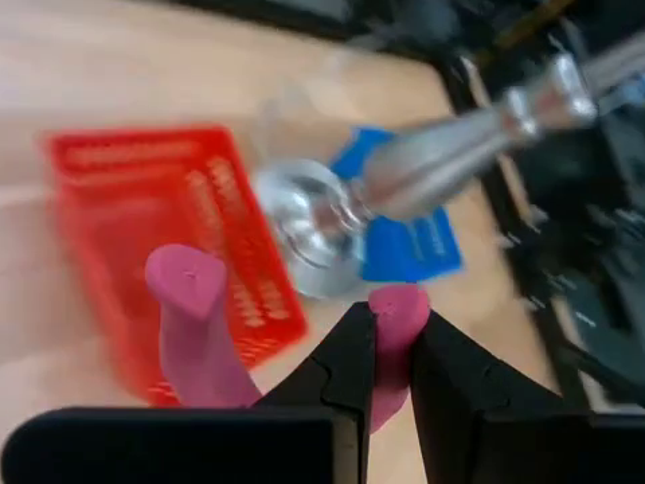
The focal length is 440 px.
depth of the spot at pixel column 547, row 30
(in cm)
Close to 104 centimeters.
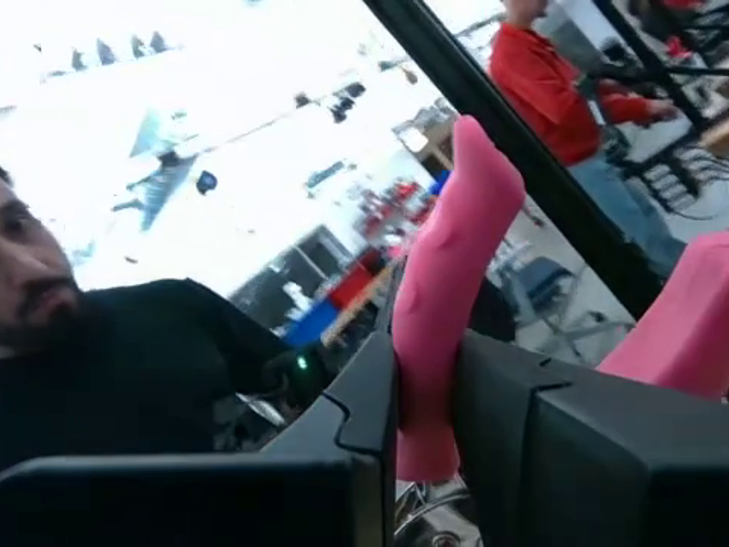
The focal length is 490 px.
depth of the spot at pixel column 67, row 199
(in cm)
Close to 277 centimeters.
